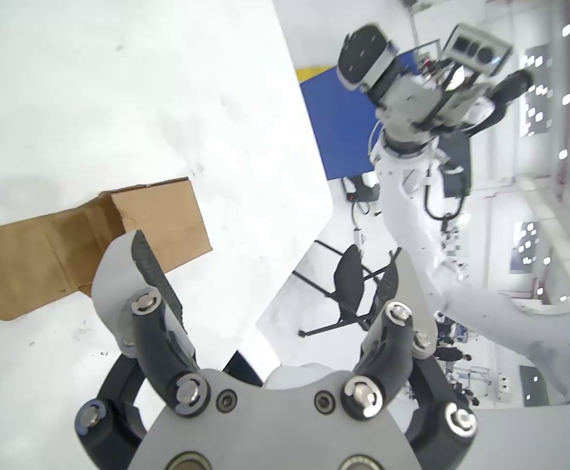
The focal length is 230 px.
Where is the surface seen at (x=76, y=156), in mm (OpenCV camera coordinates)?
(-215, -81, 220)

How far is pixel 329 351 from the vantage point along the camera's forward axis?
88.65 inches

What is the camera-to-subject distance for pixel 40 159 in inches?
7.72

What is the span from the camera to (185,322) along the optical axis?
1.017ft

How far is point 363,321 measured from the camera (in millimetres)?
1423

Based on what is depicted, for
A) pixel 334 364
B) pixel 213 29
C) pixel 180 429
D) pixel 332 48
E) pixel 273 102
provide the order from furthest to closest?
pixel 332 48 > pixel 334 364 > pixel 273 102 > pixel 213 29 > pixel 180 429

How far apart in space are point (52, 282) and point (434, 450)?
0.293 m

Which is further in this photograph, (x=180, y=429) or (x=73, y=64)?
(x=73, y=64)

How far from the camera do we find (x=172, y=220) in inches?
8.55

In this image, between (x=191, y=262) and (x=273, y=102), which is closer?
(x=191, y=262)

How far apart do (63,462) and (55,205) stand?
0.846 ft

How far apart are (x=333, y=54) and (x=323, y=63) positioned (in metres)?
0.394

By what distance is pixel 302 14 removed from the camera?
2133 millimetres

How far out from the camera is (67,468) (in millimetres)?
187

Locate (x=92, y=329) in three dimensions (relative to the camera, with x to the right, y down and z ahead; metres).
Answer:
(-0.202, 0.099, 0.222)

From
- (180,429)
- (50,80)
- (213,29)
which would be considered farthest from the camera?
(213,29)

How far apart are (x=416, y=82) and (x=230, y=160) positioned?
0.918 ft

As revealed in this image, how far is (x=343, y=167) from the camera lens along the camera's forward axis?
1.523 metres

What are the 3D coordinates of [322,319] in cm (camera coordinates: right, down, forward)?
(34.7, 77.6, 212.5)

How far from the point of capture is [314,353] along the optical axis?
1.992 meters

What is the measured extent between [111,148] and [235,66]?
28.8 cm

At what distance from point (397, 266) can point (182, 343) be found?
0.094 meters

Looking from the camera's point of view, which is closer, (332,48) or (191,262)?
(191,262)
